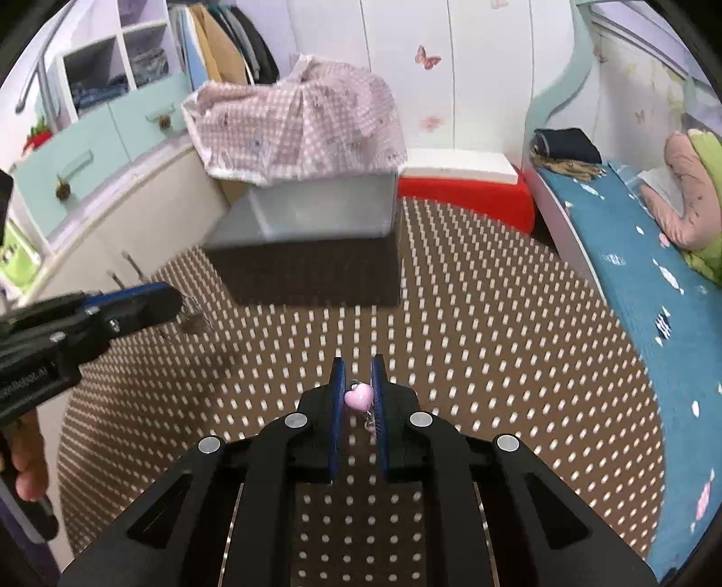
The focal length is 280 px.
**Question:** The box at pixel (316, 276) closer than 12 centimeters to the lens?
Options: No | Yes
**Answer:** No

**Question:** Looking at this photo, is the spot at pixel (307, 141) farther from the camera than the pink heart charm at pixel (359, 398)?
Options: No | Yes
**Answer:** Yes

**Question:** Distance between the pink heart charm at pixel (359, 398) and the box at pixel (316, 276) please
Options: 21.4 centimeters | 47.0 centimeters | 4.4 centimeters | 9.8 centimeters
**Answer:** 9.8 centimeters

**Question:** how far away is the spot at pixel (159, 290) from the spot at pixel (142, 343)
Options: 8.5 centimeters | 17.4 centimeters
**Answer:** 17.4 centimeters

